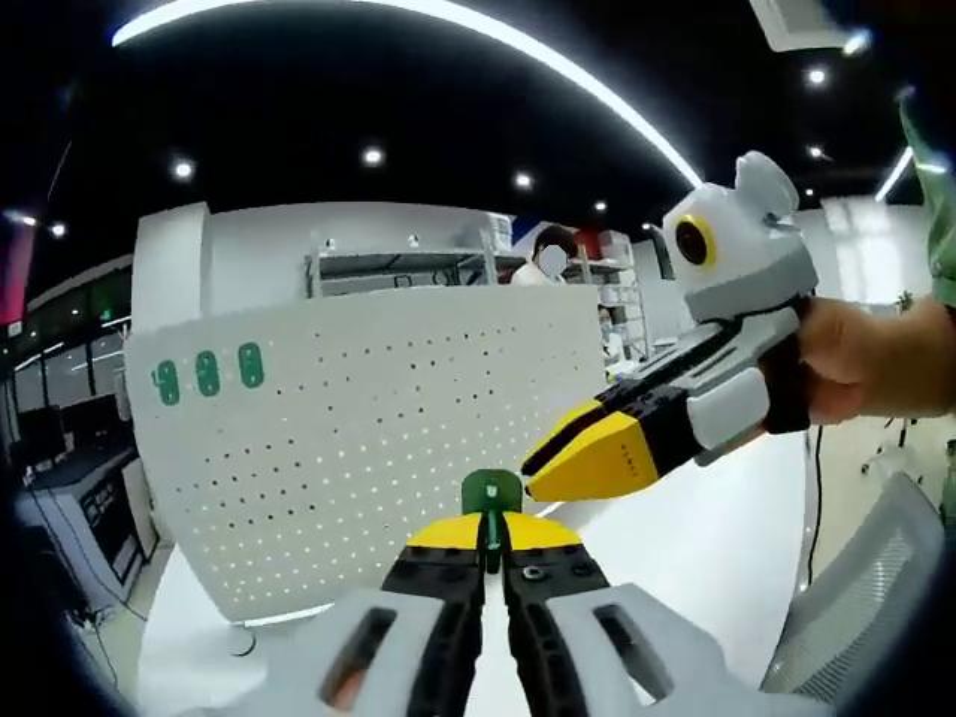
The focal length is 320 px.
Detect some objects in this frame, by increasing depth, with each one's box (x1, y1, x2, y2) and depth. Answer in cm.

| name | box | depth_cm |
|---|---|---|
| white pegboard | [125, 287, 605, 621] | 27.4 |
| metal shelving rack | [306, 242, 648, 356] | 207.1 |

